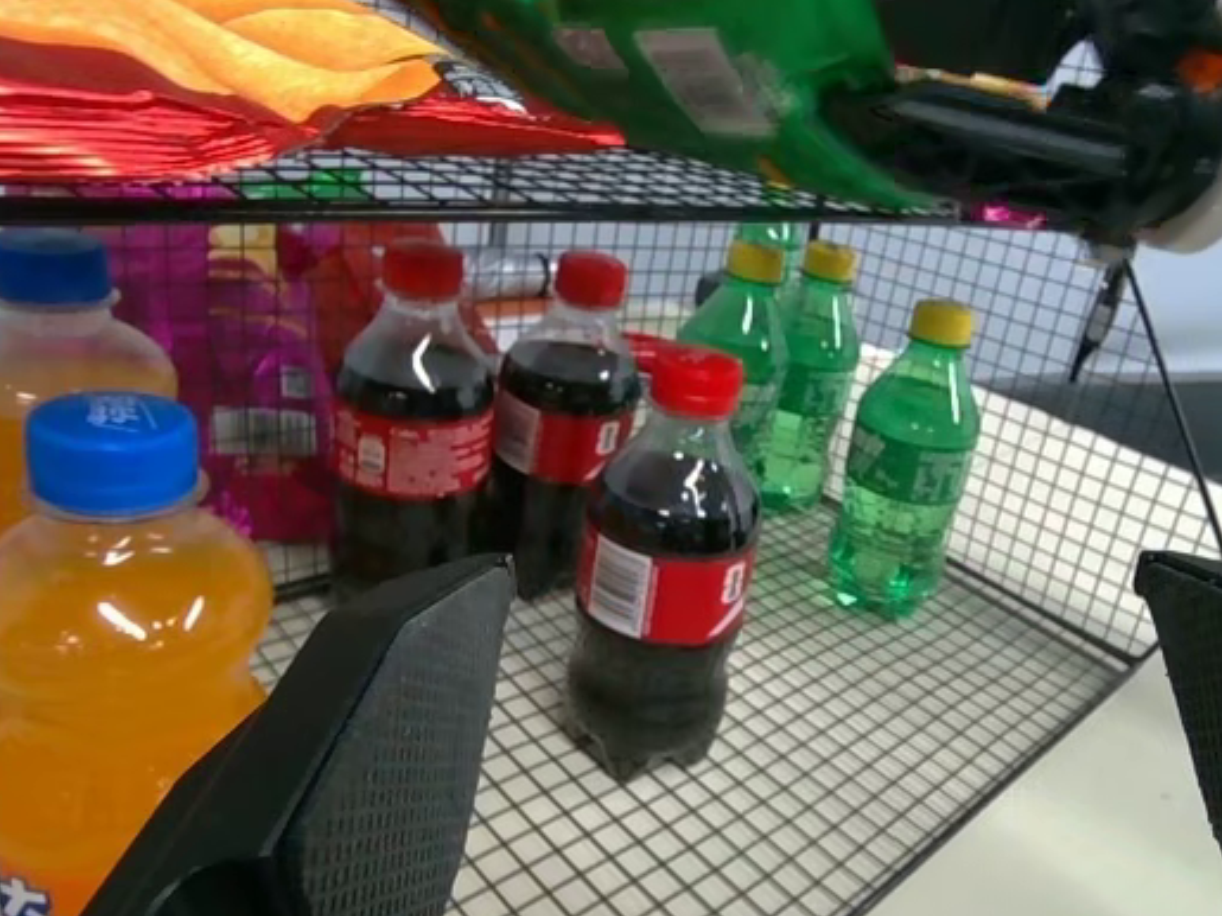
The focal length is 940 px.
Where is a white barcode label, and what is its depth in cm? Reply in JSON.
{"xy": [625, 575], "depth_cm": 30.4}
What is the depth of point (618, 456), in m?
0.306
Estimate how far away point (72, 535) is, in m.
0.182
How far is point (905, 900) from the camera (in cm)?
31.1
